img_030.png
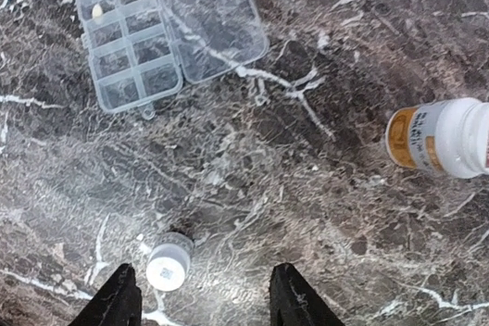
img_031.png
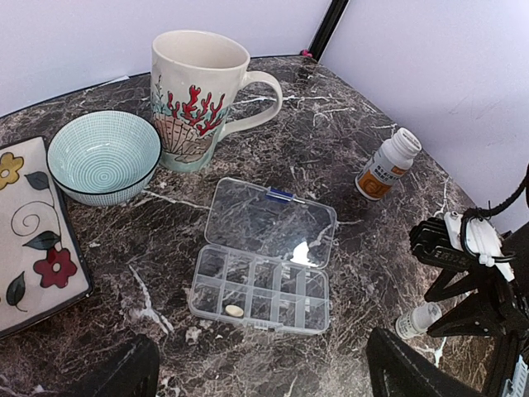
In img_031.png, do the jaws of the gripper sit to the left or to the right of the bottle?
left
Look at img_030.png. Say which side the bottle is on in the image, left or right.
right
